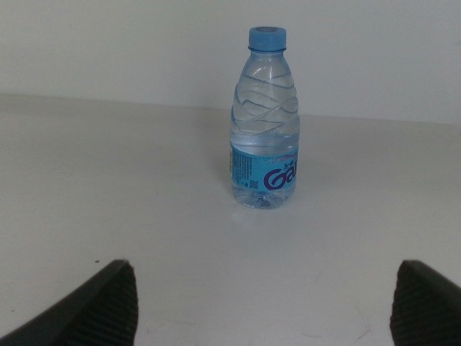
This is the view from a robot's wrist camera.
How far is the bottle at pixel (265,129) from the end of the gripper fingers in mm?
Measured from the fingertips, the bottle at pixel (265,129) is 272 mm away.
